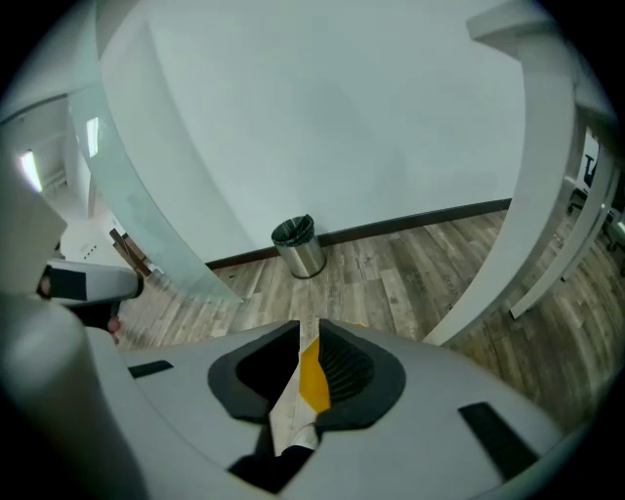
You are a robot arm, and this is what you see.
Q1. Depth-wise, point (286, 247) or point (194, 232): which comes first? Tell me briefly.
A1. Point (286, 247), by the look of it.

Q2. Depth-wise, point (390, 285) or point (316, 187): which comes first? Tell me briefly.
A2. Point (390, 285), by the look of it.

Q3. Depth-wise, point (423, 185) or point (211, 321): which comes first? Tell me briefly.
A3. Point (423, 185), by the look of it.

Q4. Straight-line distance, point (423, 185) to point (286, 247) (inches)? Tell me briefly.
A4. ~33.9 inches

Q5. How far is point (267, 197) from me, looking through this camera (inches)? Tell me briefly.
A5. Its depth is about 33.4 inches.

Q6. Estimate how far point (390, 285) lies from point (194, 232) in the physical scene. (Unit: inches) Tell me briefly.
A6. Just about 57.7 inches.

